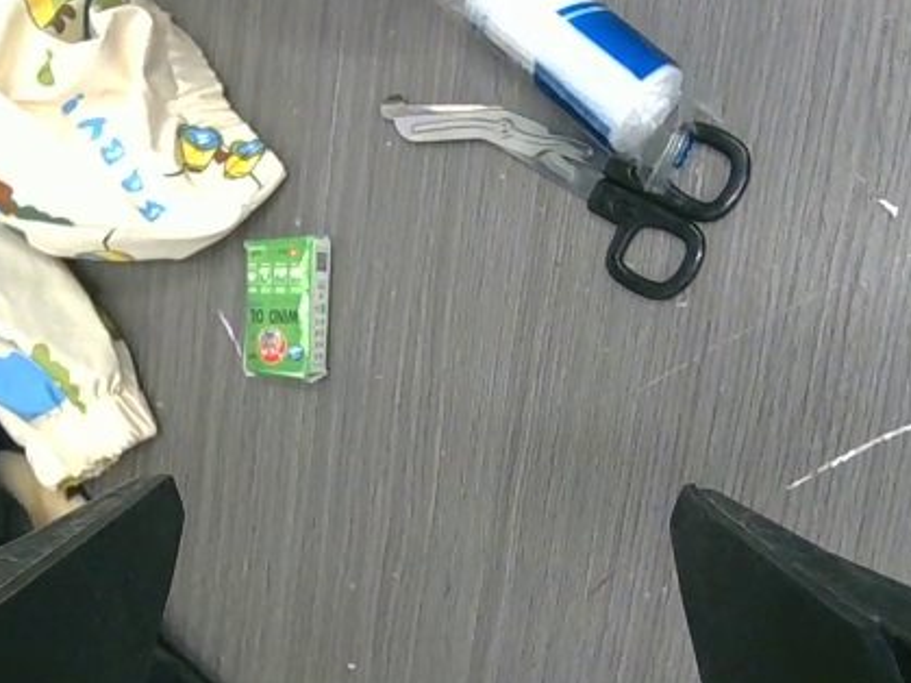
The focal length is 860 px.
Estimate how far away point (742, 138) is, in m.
0.293
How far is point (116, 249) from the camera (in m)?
0.366
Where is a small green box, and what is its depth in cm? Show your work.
Position in the image: (288, 305)
Opposite edges: (286, 238), (286, 379)
Apparent size = 379 - 238 = 141 px
Physical size ~ 5.9 cm
Distance = focal length * physical size / apparent size = 860 * 5.9 / 141 = 36.0 cm
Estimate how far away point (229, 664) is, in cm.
40.7
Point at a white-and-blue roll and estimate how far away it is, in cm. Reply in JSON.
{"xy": [577, 53], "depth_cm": 28.4}
